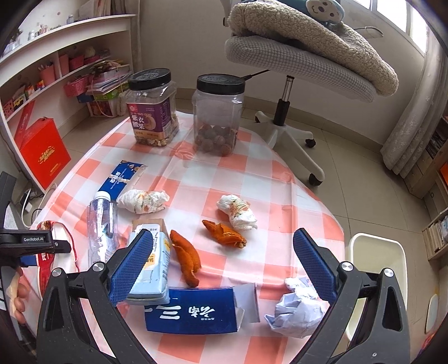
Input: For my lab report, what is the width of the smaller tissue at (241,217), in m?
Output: Something like 0.040 m.
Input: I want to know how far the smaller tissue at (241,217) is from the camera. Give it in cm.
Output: 24.2 cm or so.
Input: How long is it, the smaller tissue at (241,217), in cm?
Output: I'd put the smaller tissue at (241,217) at 6.5 cm.
